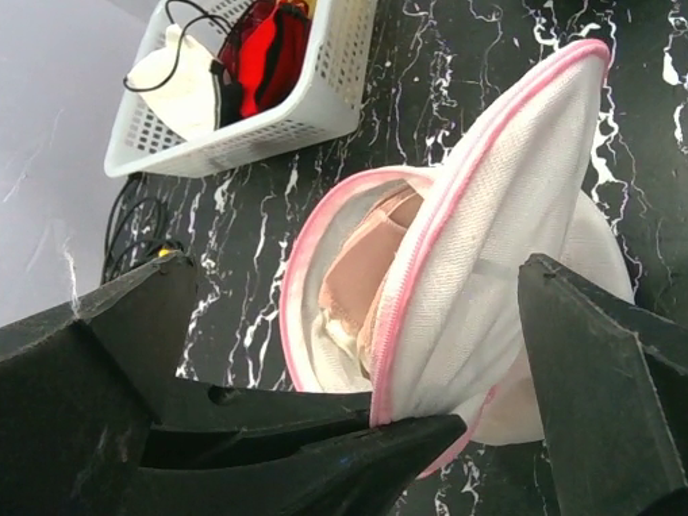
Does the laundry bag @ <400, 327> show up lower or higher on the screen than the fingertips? lower
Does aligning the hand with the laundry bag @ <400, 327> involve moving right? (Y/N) Y
